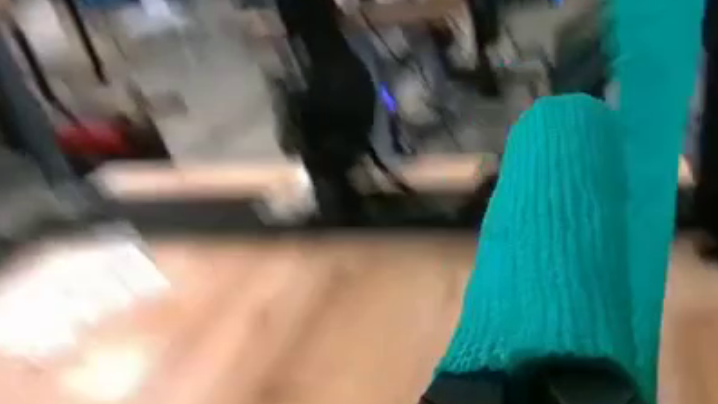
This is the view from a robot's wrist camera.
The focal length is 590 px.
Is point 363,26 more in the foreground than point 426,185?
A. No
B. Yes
A
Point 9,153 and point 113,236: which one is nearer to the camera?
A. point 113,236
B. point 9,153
A
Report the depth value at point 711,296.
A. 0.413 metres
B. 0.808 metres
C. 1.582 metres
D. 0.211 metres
A
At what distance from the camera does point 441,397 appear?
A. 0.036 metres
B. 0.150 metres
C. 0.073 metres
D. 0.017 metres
C
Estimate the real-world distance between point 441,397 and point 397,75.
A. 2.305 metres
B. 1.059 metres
A
